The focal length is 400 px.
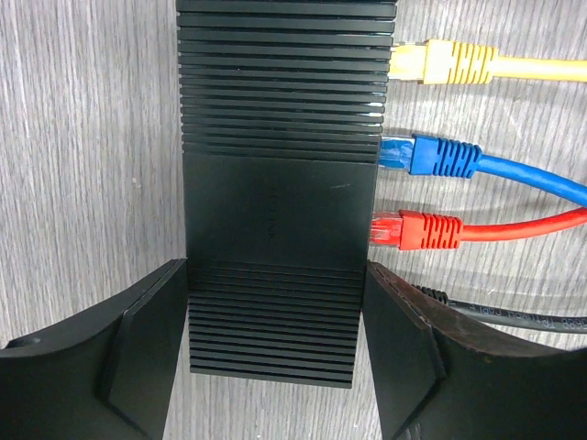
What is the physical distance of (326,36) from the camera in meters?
0.11

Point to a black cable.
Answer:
(533, 316)

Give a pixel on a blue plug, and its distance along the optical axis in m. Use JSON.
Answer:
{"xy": [437, 156], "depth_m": 0.130}

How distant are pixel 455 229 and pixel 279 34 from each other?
3.46 inches

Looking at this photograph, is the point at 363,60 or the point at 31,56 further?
the point at 31,56

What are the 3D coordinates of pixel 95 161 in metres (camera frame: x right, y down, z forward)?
(-0.082, -0.024, 0.162)

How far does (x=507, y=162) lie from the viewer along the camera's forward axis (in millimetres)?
130

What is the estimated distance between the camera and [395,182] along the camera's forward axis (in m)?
0.16

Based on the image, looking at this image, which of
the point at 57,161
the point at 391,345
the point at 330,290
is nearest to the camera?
the point at 391,345

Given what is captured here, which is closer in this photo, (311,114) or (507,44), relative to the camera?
(311,114)

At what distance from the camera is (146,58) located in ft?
0.49

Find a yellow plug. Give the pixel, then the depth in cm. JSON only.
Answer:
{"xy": [441, 62], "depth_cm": 12.0}

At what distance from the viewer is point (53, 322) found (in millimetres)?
186

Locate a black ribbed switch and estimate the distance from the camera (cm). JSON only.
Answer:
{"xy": [281, 183], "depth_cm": 12.7}

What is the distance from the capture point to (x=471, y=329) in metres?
0.08

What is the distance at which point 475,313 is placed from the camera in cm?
16.6

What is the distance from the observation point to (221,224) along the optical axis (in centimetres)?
13.4

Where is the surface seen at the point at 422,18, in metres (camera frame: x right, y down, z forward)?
(0.046, -0.072, 0.142)

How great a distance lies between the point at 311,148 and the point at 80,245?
0.386ft

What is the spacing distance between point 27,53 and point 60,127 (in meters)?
0.03

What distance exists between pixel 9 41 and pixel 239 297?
0.13 m

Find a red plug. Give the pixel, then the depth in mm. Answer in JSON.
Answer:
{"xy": [423, 229], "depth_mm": 141}
